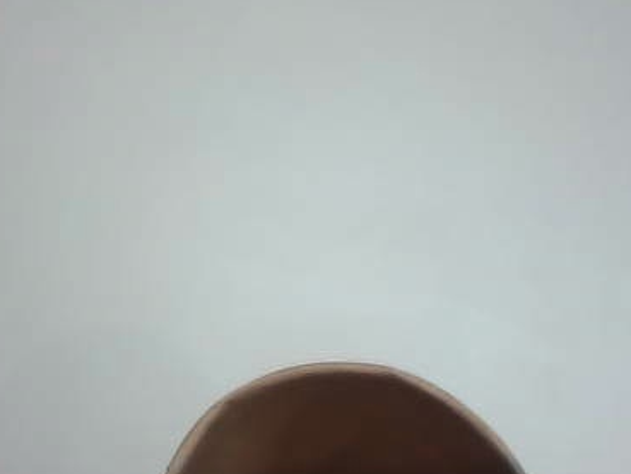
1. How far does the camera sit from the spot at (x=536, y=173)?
Looks like 29.0 centimeters.
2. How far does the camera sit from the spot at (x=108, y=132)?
Looks like 32.2 centimeters.
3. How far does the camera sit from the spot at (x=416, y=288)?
Looks like 27.1 centimeters.
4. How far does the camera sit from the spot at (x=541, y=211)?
Looks like 28.2 centimeters.
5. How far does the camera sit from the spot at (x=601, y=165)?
Looks like 28.9 centimeters.
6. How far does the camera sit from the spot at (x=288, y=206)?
Looks like 29.4 centimeters.
